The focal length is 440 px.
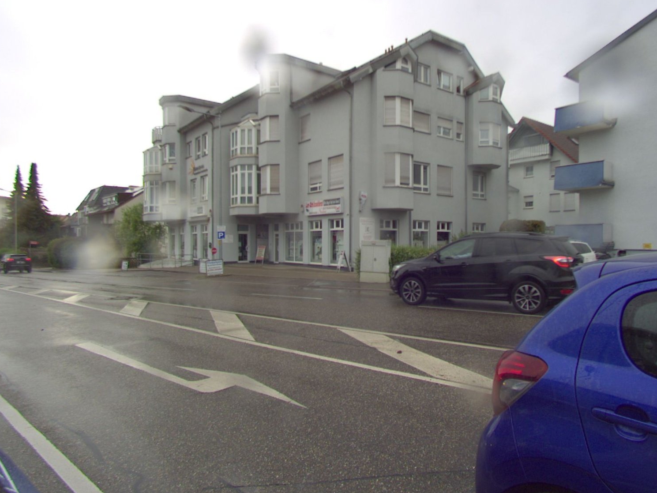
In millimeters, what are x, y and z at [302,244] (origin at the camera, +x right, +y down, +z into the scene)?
(-1555, -138, 26722)

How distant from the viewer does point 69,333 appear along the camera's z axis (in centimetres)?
818

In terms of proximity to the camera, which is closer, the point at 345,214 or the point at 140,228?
the point at 345,214

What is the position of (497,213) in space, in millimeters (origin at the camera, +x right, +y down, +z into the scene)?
(11237, -2107, 28882)

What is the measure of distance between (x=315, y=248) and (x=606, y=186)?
1490cm

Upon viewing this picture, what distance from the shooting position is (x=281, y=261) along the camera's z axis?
2805cm

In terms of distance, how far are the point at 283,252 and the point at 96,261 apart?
2037 cm

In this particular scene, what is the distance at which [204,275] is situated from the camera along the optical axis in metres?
24.5

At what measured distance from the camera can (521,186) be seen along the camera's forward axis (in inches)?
1556

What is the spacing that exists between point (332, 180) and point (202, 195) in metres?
11.6

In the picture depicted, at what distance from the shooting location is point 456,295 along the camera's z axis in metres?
9.78

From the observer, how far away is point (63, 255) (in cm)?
3993

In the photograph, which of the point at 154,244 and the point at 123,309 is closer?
the point at 123,309

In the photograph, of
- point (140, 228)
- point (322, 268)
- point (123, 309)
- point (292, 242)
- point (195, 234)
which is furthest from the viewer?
point (140, 228)

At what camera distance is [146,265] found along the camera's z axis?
36.2m

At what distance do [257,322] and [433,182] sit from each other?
1466 centimetres

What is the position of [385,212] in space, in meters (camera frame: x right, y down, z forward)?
(3.05, -1.71, 23.14)

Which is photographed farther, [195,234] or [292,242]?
[195,234]

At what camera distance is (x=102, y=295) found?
608 inches

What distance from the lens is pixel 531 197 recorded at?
38.9 m

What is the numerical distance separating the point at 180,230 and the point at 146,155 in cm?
637

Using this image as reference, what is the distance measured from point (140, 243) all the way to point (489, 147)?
102 feet

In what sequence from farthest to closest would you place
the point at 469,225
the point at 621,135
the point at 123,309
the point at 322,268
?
the point at 469,225 > the point at 322,268 > the point at 621,135 > the point at 123,309
